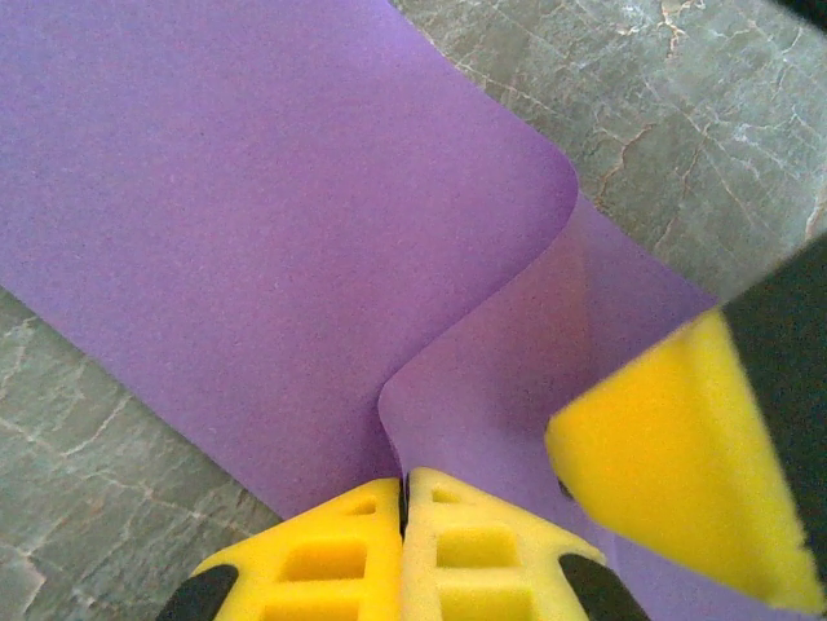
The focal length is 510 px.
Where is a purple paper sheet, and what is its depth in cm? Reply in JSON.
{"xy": [262, 197], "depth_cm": 9.8}
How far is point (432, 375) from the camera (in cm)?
10.0
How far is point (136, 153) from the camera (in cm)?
9.2
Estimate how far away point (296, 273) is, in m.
0.097
